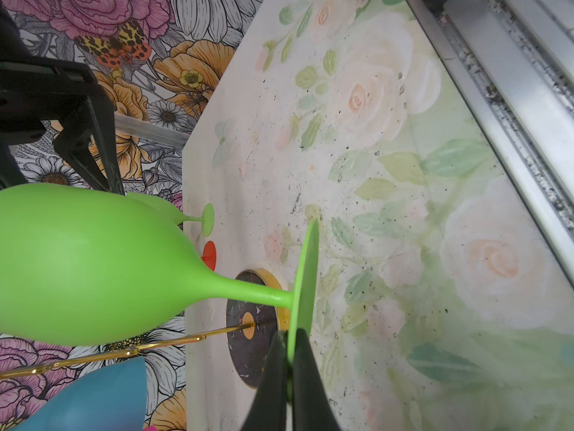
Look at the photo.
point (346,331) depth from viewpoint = 26.3 cm
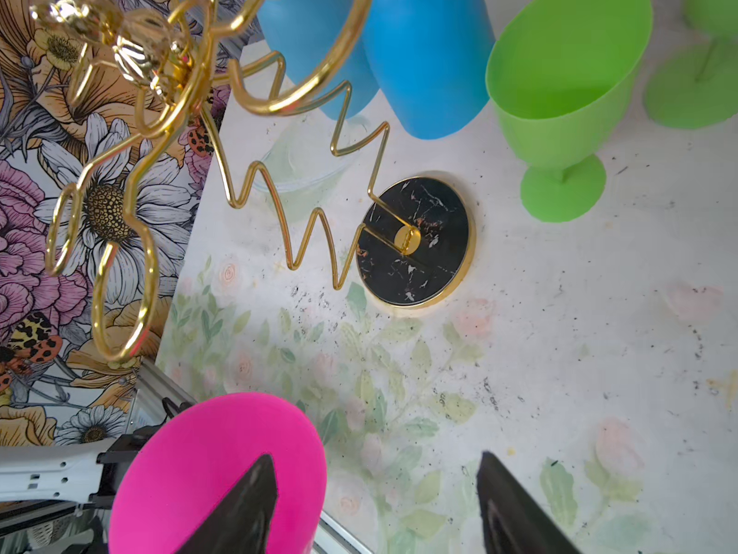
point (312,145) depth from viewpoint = 54.2 cm
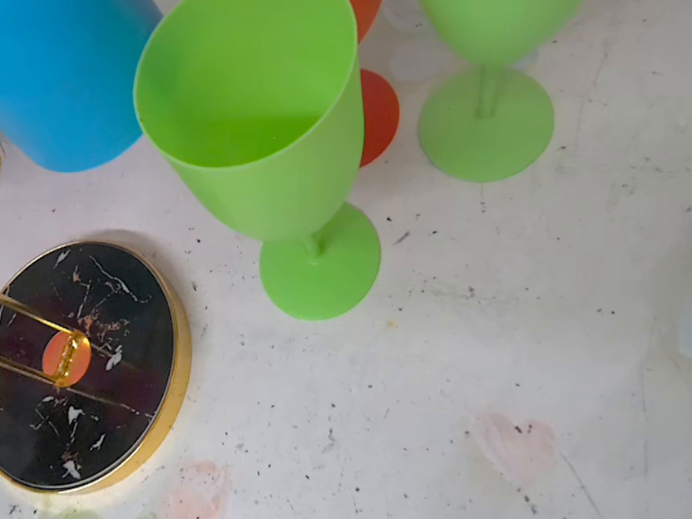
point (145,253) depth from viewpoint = 36.9 cm
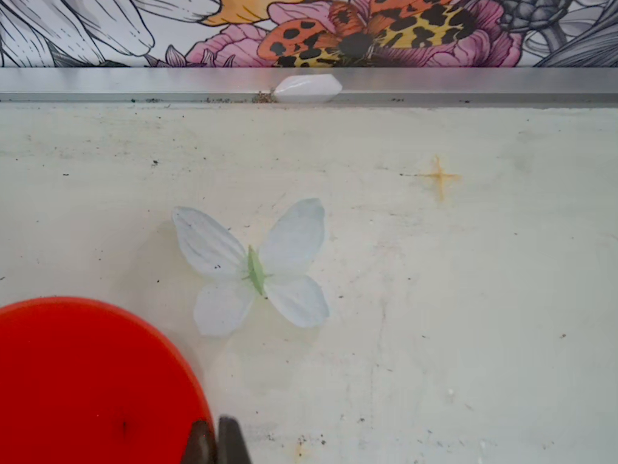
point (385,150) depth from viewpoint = 31.5 cm
